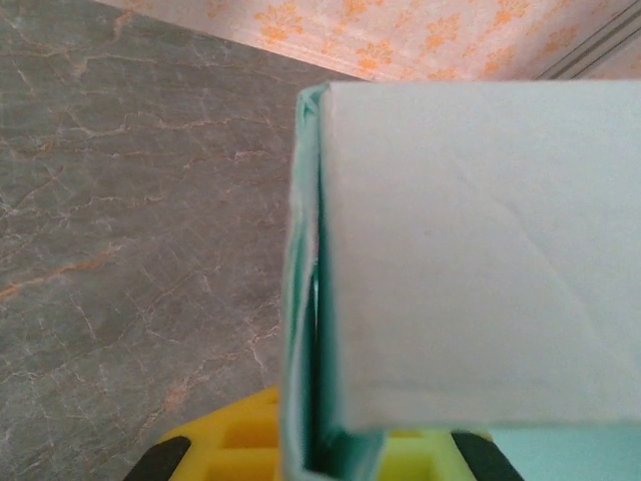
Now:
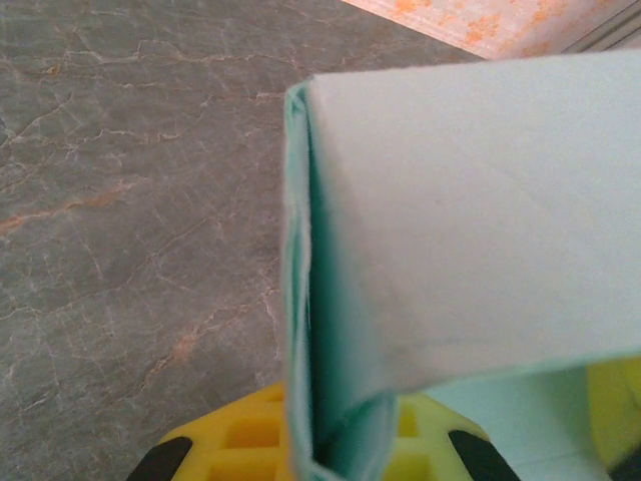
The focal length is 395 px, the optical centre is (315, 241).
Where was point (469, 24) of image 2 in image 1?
[428, 76]
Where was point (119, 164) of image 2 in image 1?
[109, 228]
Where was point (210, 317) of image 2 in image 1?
[200, 367]
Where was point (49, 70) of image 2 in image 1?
[43, 147]
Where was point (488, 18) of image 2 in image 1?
[445, 70]
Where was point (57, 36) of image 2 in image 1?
[50, 116]
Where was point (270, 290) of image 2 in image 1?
[257, 337]
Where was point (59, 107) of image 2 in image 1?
[52, 180]
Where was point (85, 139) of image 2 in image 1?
[77, 207]
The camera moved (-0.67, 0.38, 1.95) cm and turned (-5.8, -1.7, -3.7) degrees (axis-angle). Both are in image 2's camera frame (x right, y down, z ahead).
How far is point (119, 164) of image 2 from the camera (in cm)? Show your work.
Match in image 1: (109, 228)
Lens distortion: small
With the camera's turn undone = (109, 228) rotated by (5.8, 1.7, 3.7) degrees = (124, 175)
Shift in y = 175 − 164 = 11 px
Pixels from centre = 175 − 241 = -66 px
Depth = (focal length × move down − pixels from centre × move ahead) ÷ shift = (395 × 0.38 − (-66) × 1.95) ÷ 11 = (150.1 − (-128.7)) ÷ 11 = 278.8 ÷ 11 = 25.3 cm
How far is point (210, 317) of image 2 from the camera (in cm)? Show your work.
Match in image 1: (200, 367)
Lens distortion: small
With the camera's turn undone = (200, 367) rotated by (5.8, 1.7, 3.7) degrees = (209, 316)
Shift in x = 209 − 210 = -1 px, too small to triangulate
Depth ≈ 24.7 cm
